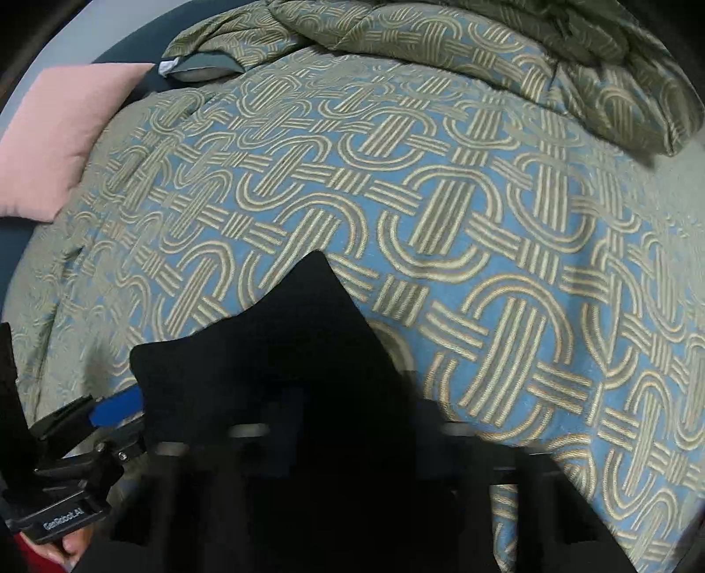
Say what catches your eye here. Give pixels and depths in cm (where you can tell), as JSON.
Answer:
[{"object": "pink pillow", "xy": [57, 141]}, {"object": "pants", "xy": [282, 353], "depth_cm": 11.7}, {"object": "bedspread", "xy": [485, 229], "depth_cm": 13.2}]

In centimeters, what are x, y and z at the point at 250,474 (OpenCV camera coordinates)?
(-2.9, 4.5, 6.0)

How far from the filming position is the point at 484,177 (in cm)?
14.4

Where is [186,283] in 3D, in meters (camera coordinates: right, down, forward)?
(-0.116, -0.018, 0.160)

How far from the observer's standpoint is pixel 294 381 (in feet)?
0.37

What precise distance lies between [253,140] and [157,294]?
16.0 centimetres

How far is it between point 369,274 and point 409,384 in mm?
57

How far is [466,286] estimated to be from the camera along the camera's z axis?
0.12 metres

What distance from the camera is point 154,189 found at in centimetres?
21.7

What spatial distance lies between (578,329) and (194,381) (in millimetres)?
206

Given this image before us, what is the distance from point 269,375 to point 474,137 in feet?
0.68

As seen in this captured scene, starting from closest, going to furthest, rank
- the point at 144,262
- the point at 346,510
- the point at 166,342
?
the point at 346,510
the point at 166,342
the point at 144,262

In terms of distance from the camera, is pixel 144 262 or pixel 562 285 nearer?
pixel 562 285

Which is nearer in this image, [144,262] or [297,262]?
[297,262]

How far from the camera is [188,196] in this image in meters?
0.20

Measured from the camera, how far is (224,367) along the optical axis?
0.12 metres

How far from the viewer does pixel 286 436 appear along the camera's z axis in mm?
73

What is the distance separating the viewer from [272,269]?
0.15m
